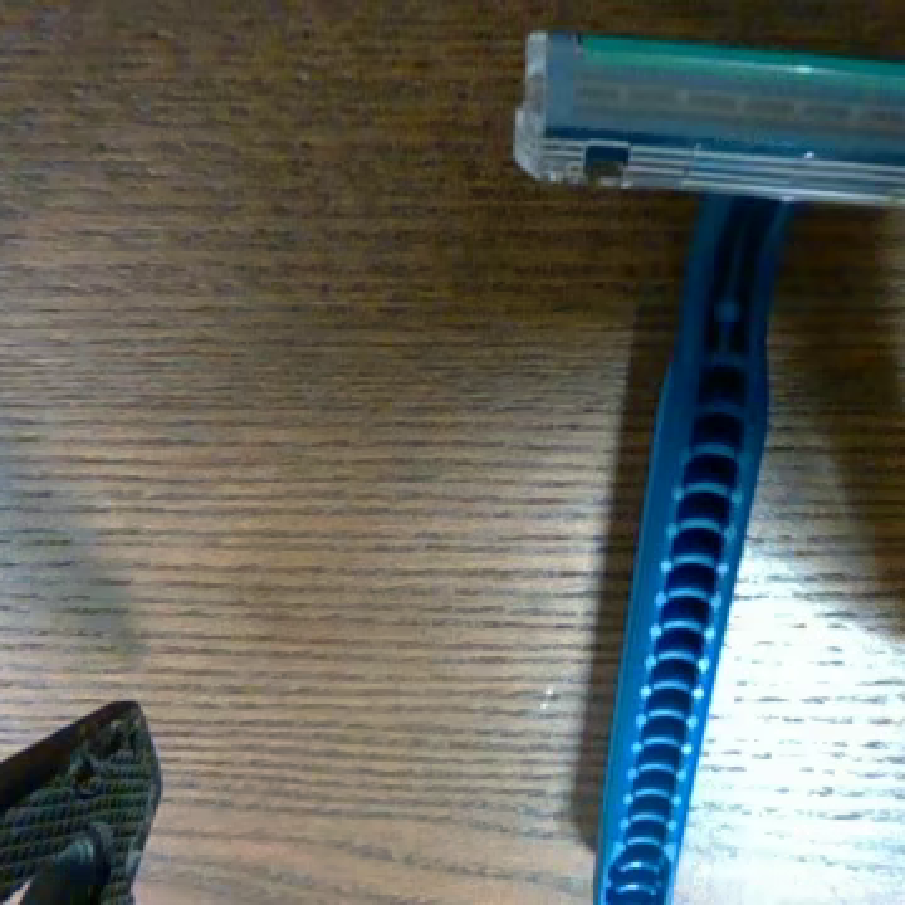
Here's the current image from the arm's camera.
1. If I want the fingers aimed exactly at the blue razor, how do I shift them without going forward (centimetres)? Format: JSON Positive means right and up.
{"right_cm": 1.6, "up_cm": 6.8}
